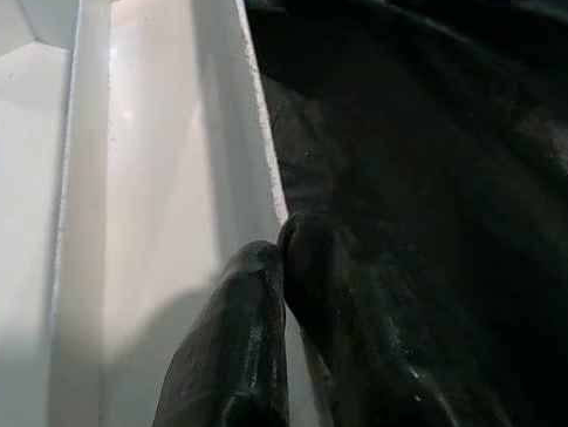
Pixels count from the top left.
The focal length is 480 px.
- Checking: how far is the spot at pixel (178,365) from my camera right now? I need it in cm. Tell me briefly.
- Roughly 6.9 centimetres from the viewpoint.
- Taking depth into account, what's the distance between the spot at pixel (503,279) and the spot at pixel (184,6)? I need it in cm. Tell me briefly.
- Best guess: 17.3 centimetres.
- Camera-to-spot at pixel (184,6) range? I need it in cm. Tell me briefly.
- Roughly 21.2 centimetres.
